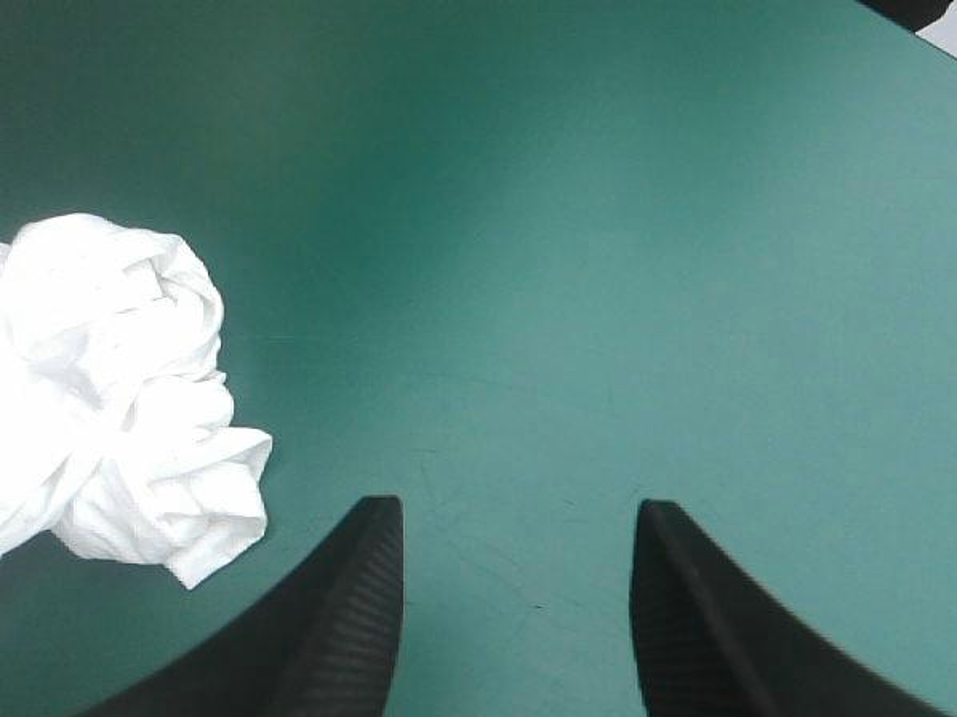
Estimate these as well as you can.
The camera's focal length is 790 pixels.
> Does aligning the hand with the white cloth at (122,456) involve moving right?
no
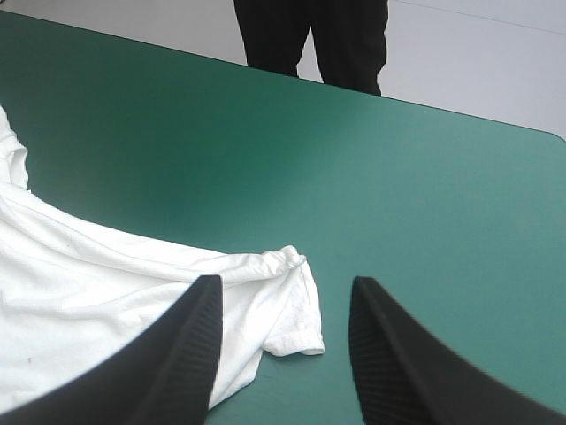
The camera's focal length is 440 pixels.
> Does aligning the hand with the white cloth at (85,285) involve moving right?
no
